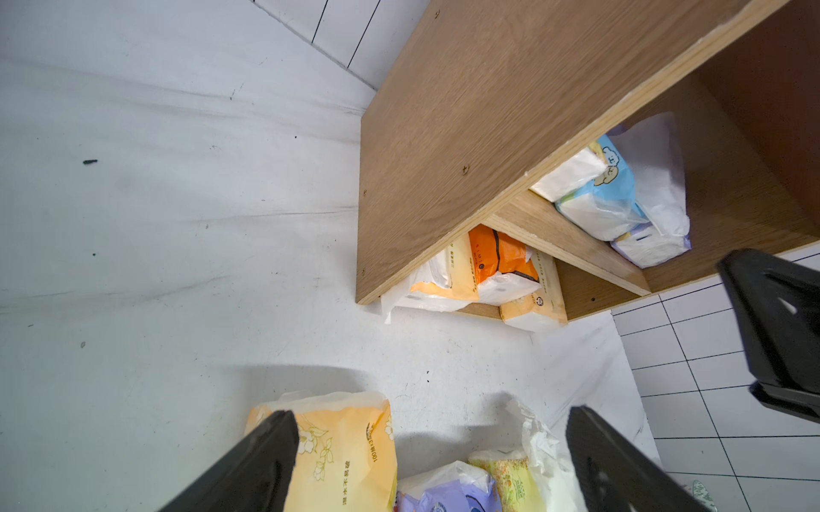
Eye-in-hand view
Input: Looking down the gripper's axis, how far ahead of the tips is the yellow flowered pack located at column 343, row 477, in cm?
Output: approximately 4.0 centimetres
Input: As the gripper's camera sees it, which way, up or down, to aim at the yellow flowered pack located at column 343, row 477?
Output: down
Input: To grab the yellow flowered pack located at column 343, row 477, do I steer left or right?
Output: left
